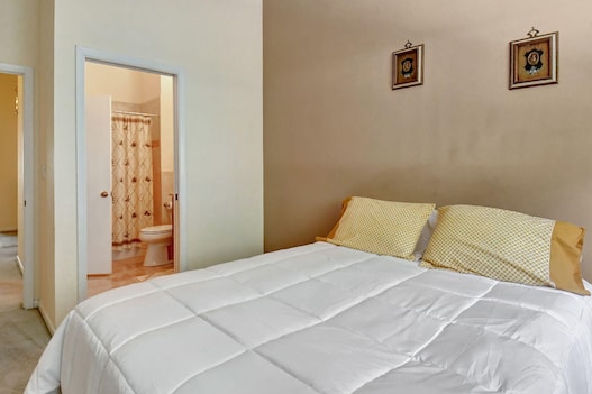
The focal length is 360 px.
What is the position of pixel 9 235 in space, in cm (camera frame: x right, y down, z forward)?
(-531, 71, 634)

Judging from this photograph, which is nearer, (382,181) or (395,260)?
(395,260)

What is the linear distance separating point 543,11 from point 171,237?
3951 mm

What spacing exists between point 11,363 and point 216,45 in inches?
113

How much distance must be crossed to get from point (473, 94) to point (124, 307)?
2325mm

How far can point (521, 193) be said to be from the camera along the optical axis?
223 cm

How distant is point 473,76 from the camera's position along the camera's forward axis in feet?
7.88

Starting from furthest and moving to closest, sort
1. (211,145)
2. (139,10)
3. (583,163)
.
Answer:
(211,145) → (139,10) → (583,163)

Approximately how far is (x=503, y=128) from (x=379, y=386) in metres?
1.95

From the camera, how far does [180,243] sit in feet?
9.89

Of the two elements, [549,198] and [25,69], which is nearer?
[549,198]

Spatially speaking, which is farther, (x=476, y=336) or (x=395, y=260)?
(x=395, y=260)

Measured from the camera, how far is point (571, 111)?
6.89ft

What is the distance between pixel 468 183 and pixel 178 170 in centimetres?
220

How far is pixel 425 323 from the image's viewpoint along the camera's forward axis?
4.23 feet

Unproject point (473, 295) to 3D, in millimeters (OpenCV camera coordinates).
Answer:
(761, 429, 1619)

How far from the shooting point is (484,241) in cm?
194

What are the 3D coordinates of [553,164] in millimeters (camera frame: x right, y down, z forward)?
(1430, -180, 2145)

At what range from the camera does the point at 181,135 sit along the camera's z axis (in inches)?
118

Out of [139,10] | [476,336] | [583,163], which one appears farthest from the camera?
[139,10]

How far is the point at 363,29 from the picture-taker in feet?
9.59

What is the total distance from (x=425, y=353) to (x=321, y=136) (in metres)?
2.32

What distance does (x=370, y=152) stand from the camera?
9.45ft
